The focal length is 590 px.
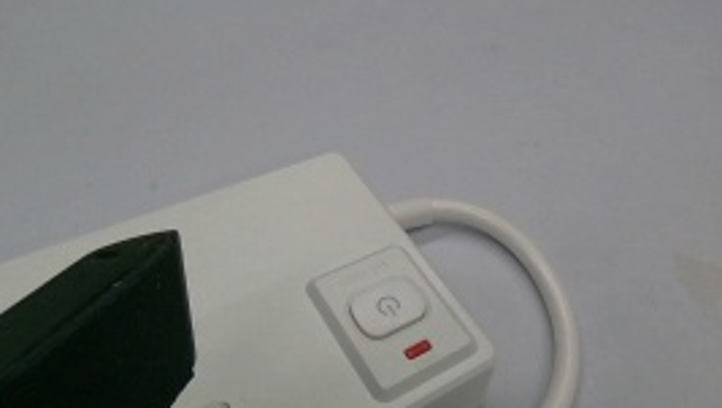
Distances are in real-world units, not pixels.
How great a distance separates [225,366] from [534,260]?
0.100m

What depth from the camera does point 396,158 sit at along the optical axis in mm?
225

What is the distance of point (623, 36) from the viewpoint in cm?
28.9

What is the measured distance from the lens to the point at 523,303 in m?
0.179

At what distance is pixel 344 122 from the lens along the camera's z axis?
239 millimetres

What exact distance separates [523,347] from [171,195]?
0.128 metres

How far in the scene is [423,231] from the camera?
0.652ft

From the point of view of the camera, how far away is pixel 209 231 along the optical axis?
0.549 ft

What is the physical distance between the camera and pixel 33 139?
0.228 m

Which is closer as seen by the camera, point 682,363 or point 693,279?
point 682,363

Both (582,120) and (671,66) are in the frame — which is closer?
(582,120)

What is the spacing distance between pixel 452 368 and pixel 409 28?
0.194m

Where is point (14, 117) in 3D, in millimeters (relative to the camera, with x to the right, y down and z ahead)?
(-126, -31, 236)

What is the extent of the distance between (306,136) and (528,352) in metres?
0.118

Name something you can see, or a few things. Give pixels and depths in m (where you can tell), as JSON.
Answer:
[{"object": "power strip", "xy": [269, 328], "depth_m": 0.146}, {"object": "white cable", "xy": [563, 333]}]

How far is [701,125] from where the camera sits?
0.799ft

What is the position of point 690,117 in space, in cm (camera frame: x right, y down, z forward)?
(14.7, -3.9, 24.7)

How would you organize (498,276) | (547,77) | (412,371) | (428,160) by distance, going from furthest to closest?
(547,77), (428,160), (498,276), (412,371)
